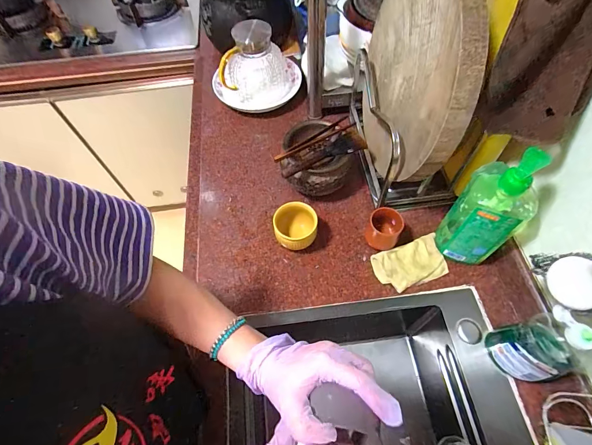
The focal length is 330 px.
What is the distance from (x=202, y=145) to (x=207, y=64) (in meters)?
0.328

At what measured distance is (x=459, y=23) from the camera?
1.258 feet

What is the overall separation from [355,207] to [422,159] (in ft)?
0.694

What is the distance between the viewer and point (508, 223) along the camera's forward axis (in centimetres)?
47.2

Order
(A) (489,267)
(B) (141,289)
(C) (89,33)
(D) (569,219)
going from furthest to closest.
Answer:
(C) (89,33), (A) (489,267), (D) (569,219), (B) (141,289)

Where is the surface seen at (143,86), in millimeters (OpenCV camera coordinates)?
(-459, -409, 983)

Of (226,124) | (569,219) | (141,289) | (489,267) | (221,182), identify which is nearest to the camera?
(141,289)

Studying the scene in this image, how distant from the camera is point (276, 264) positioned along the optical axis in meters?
0.625

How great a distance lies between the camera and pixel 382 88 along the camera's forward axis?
24.25 inches

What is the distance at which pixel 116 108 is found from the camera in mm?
1044

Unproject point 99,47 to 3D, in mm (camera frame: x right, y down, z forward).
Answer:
(-560, -498, 927)

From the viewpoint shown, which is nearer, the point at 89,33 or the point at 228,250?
the point at 228,250

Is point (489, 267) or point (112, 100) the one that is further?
point (112, 100)

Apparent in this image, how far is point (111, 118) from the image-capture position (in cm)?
107.5

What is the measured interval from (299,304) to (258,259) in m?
0.117

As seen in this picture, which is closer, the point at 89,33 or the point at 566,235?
the point at 566,235

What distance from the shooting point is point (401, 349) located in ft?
2.365

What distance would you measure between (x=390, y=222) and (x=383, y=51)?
0.314 m

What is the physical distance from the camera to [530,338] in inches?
18.03

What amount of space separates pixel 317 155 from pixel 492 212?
11.86 inches

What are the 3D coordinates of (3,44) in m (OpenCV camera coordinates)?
(-0.914, -0.556, 1.016)

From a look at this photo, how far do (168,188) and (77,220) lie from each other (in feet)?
3.915

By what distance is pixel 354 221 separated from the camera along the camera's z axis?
26.12 inches
